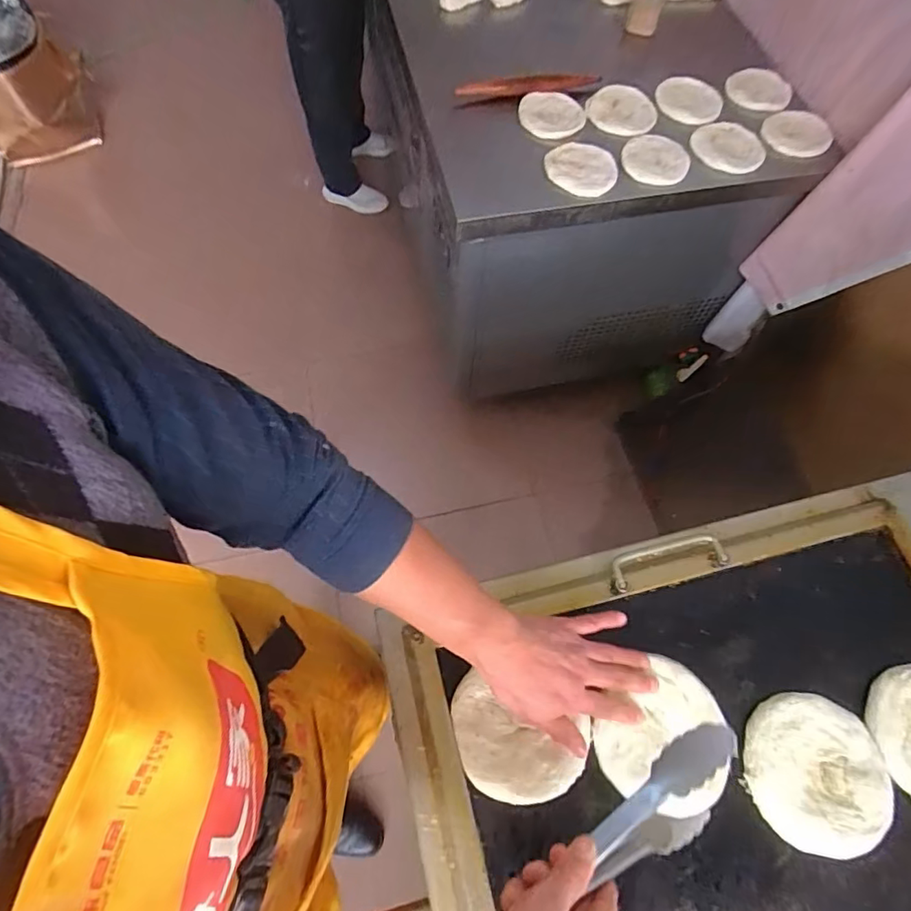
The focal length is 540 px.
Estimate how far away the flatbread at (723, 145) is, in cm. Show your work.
Edges: (690, 138), (765, 157)
Physical size ≈ 15.0 cm
Size in the image = √((765 − 690)² + (157 − 138)²) = 77 px
Distance = focal length × physical size ÷ size in the image = 540 × 15.0 ÷ 77 = 105.2 cm
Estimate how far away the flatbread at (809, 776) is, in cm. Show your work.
Edges: (819, 695), (819, 857)
Physical size ≈ 15.6 cm
Size in the image = 857 − 695 = 162 px
Distance = focal length × physical size ÷ size in the image = 540 × 15.6 ÷ 162 = 52.0 cm
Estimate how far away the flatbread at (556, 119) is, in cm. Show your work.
Edges: (517, 116), (585, 116)
Physical size ≈ 13.4 cm
Size in the image = 585 − 517 = 68 px
Distance = focal length × physical size ÷ size in the image = 540 × 13.4 ÷ 68 = 106.4 cm
